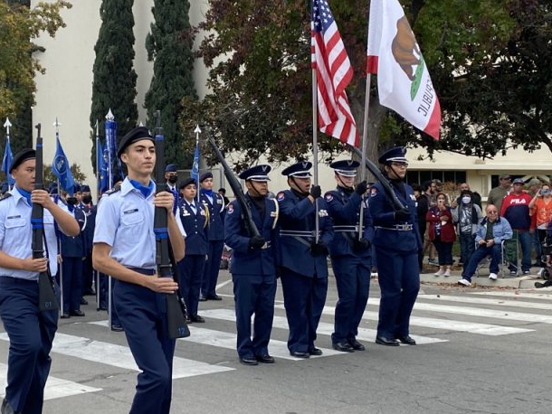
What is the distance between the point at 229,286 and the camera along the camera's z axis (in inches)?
768

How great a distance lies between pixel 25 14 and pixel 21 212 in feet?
94.7

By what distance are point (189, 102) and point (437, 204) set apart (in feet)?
46.8

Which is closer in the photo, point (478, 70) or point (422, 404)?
point (422, 404)

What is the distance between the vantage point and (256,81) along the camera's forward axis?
951 inches

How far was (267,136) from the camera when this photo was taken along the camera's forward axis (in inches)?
1266

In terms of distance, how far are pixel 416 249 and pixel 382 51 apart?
319 centimetres

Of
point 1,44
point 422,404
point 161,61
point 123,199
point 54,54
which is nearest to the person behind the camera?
point 123,199

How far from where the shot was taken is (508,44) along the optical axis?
25629 millimetres

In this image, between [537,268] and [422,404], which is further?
[537,268]

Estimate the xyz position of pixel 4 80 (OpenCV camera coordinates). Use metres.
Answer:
(-9.35, -4.35, 34.04)

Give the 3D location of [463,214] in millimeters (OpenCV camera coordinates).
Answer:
(3801, 154, 20374)

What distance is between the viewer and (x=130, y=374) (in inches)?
368

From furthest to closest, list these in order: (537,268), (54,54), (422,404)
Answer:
(54,54) > (537,268) > (422,404)

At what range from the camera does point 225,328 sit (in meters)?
12.7

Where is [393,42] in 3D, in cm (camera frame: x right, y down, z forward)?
(151, -212, 1286)

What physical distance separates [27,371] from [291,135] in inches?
756

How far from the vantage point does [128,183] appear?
5893 millimetres

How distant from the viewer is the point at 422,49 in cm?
2193

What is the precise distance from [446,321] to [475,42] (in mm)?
10762

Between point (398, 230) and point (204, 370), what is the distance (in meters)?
2.65

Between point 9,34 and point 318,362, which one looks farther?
point 9,34

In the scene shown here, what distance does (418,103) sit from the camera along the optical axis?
1269 centimetres
